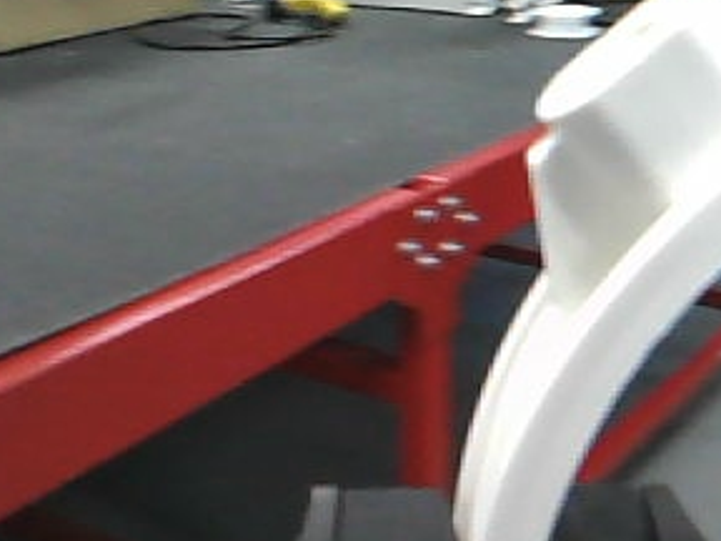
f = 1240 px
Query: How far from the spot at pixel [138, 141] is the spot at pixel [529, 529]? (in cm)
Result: 140.3 cm.
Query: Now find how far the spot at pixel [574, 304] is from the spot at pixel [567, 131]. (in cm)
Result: 1.6 cm.
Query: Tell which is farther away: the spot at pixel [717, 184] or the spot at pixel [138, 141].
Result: The spot at pixel [138, 141].
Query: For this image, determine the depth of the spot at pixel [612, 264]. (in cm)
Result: 11.0 cm.
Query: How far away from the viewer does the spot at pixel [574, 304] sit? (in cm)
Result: 11.2 cm.
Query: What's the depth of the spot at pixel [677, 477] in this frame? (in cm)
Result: 207.0 cm.
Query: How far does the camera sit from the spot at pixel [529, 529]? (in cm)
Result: 10.1 cm.
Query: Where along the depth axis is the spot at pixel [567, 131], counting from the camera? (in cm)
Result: 11.4 cm.
